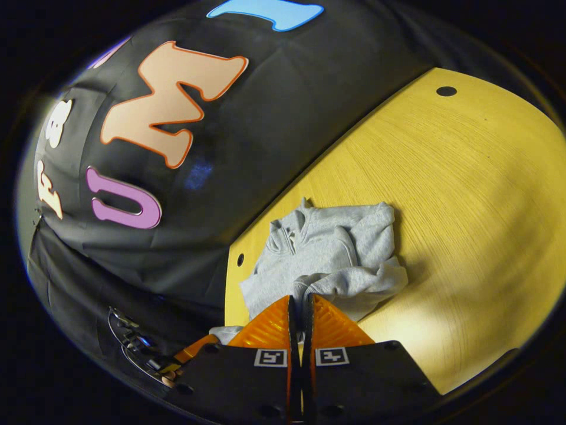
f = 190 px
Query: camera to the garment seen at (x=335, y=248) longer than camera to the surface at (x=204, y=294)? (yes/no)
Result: no
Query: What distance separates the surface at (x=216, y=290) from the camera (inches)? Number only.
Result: 33.2
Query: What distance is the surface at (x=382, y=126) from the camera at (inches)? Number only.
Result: 14.2
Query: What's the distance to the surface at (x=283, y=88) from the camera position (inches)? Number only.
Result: 13.1
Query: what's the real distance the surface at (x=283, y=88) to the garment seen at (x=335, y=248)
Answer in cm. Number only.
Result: 38.3
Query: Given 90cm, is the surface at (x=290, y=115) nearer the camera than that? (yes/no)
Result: yes
